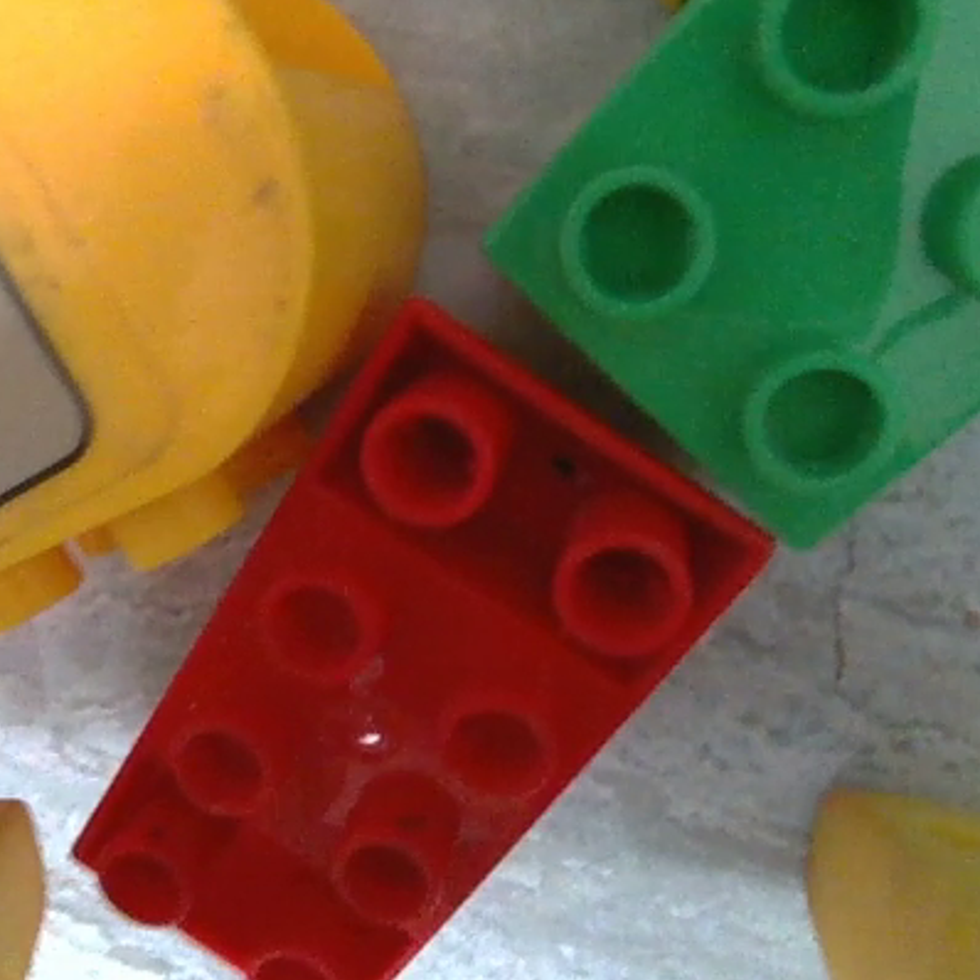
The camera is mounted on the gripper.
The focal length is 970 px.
Suppose the green brick seen at [858, 210] was accidentally set down in the glossy studded red brick seen at [427, 663]'s spot. To return it, should it go right or left in this view?

right

Knock the green brick seen at [858, 210] into the glossy studded red brick seen at [427, 663]: which way does the glossy studded red brick seen at [427, 663] go on camera, left or right?

left

